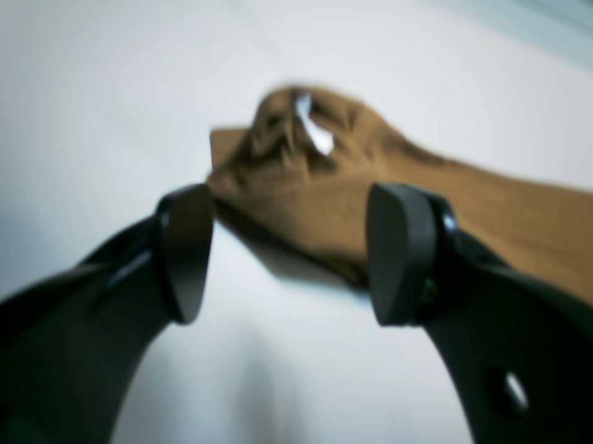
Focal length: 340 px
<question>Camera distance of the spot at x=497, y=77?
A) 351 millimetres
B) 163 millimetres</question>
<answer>A</answer>
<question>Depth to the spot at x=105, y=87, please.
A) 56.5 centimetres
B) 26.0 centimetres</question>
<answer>B</answer>
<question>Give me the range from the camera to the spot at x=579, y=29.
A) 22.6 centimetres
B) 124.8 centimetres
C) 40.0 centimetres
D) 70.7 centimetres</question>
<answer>C</answer>
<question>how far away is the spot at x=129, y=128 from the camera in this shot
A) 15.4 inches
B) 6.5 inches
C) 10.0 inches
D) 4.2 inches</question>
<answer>C</answer>
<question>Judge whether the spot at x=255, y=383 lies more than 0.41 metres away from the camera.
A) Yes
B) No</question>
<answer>B</answer>
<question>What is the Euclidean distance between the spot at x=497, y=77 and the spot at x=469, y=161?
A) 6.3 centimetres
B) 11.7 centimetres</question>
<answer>B</answer>
